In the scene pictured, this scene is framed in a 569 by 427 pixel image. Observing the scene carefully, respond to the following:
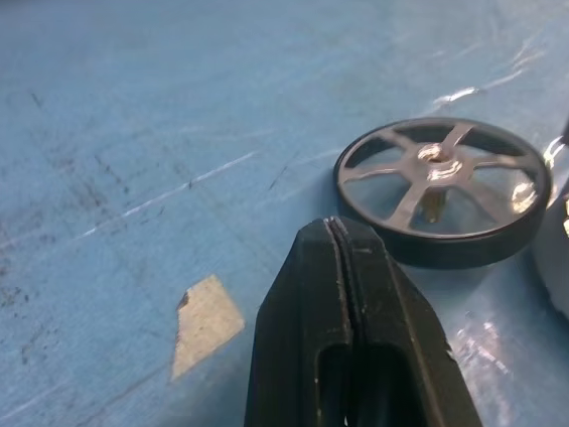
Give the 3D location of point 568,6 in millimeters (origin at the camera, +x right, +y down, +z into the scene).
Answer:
(276, -202, 377)

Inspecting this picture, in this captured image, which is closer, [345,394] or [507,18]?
[345,394]

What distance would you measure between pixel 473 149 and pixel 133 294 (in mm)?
152

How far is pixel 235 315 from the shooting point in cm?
14.2

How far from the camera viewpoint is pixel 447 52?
0.288 m

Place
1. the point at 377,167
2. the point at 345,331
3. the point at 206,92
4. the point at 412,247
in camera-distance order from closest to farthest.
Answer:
the point at 345,331, the point at 412,247, the point at 377,167, the point at 206,92

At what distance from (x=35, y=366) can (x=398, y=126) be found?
0.564 feet

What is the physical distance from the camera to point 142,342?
13.4 centimetres

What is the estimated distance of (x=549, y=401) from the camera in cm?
13.0

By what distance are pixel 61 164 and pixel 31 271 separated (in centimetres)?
6.0

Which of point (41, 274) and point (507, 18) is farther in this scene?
point (507, 18)

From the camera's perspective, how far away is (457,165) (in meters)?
0.156

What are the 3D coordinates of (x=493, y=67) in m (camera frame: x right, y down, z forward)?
(0.151, -0.105, 0.280)

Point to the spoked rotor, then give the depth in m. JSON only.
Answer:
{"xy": [440, 191], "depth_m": 0.153}

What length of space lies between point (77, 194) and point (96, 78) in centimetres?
9.7

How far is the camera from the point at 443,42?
29.9cm

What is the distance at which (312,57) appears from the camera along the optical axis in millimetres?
267

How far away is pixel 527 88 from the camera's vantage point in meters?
0.265
